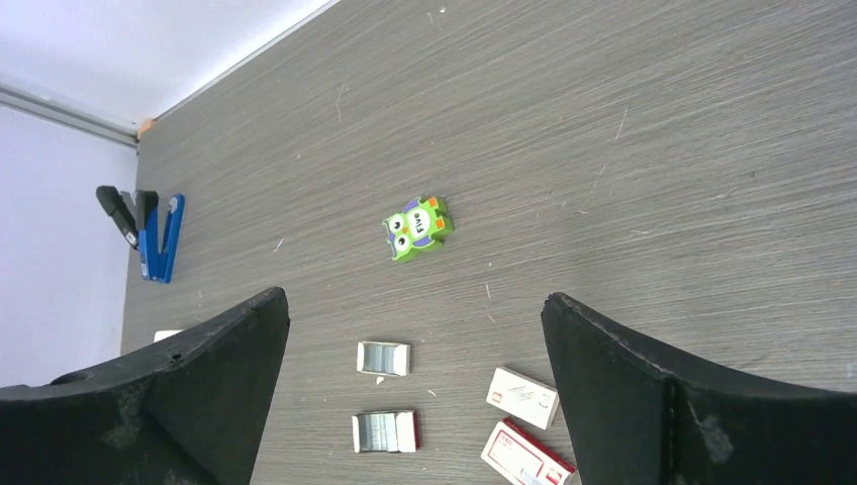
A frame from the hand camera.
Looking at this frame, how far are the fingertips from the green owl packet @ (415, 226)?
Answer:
Distance is 0.296 metres.
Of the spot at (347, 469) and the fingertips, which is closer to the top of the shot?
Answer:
The fingertips are closer to the top edge than the spot at (347, 469).
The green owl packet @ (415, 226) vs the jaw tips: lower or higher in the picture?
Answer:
The green owl packet @ (415, 226) is higher in the picture.
